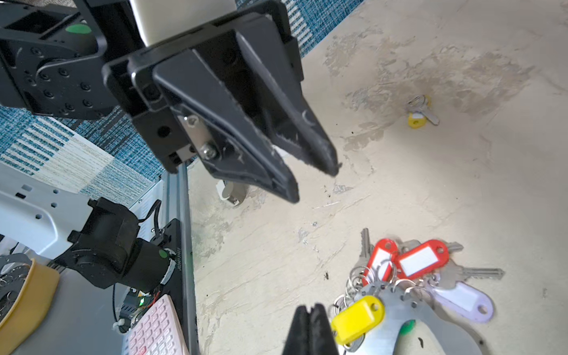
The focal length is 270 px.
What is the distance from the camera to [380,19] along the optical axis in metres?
0.49

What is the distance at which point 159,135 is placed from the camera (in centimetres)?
15.4

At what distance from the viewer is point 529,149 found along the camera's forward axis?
0.22 metres

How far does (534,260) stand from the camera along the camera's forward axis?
0.19 metres

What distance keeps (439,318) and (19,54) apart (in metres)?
0.34

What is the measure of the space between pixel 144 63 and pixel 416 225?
0.809 ft

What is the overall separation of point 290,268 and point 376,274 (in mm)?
109

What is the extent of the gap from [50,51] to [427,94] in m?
0.36

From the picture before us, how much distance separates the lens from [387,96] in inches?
14.57

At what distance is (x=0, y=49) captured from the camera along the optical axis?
190mm

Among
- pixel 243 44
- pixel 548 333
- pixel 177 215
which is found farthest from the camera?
pixel 177 215

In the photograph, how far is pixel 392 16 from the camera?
1.549 ft

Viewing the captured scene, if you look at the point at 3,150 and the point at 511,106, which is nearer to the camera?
the point at 511,106

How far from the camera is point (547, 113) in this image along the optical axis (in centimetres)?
22.7

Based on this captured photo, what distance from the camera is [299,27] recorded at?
631mm

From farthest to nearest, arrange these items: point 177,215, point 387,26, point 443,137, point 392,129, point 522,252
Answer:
point 177,215 > point 387,26 > point 392,129 > point 443,137 > point 522,252

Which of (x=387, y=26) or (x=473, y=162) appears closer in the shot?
(x=473, y=162)

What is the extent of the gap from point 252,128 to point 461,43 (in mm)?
370

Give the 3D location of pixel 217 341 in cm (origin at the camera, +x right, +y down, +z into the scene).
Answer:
(-7.5, 17.7, 33.3)

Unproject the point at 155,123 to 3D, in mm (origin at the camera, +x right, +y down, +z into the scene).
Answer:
(-67, -27, 149)

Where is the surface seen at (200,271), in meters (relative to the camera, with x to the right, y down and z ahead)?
(-0.120, 0.129, 0.420)

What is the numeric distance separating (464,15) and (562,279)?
1.147 feet

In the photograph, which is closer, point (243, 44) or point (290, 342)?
point (290, 342)
